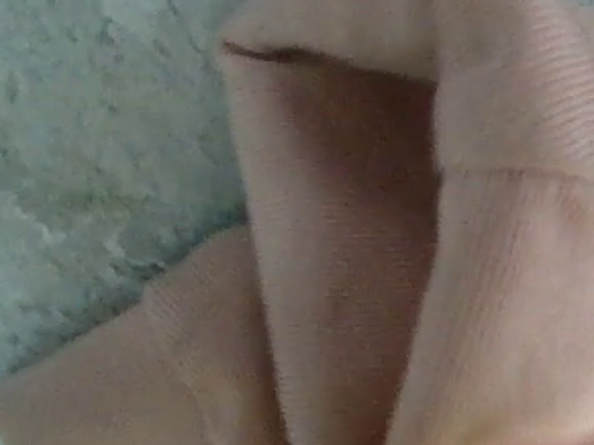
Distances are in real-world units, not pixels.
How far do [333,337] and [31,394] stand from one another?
4.2 cm

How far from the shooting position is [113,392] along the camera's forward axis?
0.109 m

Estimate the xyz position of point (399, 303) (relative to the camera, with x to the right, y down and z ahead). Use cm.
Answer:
(1.3, 1.0, 9.9)

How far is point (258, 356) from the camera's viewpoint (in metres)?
0.107

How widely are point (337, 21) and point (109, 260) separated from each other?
0.044m

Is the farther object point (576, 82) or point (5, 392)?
point (5, 392)

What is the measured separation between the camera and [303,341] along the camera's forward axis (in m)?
0.100

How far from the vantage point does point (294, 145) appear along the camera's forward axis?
4.00 inches

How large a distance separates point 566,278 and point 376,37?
1.44 inches

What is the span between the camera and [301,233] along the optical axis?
0.101 metres

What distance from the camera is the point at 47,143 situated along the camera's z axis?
10.1 cm

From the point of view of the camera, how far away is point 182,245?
11.3 centimetres

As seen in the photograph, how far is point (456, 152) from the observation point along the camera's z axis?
0.282 feet

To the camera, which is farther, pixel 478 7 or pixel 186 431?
pixel 186 431

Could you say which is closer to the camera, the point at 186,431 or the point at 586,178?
the point at 586,178

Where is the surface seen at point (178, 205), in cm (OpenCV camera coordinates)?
(-1.6, -0.2, 11.0)

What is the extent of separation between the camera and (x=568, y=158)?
8.3 centimetres

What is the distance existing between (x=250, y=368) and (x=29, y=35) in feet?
0.159

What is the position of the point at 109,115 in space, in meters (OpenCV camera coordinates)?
(-0.023, -0.013, 0.102)

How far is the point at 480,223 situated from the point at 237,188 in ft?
0.134
